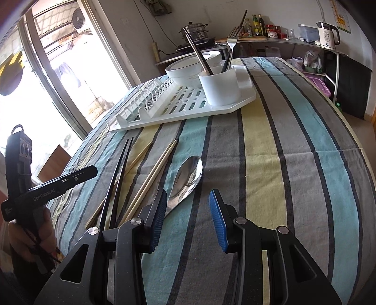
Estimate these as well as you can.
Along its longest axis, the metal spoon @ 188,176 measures 7 centimeters.
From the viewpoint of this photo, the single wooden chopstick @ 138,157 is 24 centimeters away.
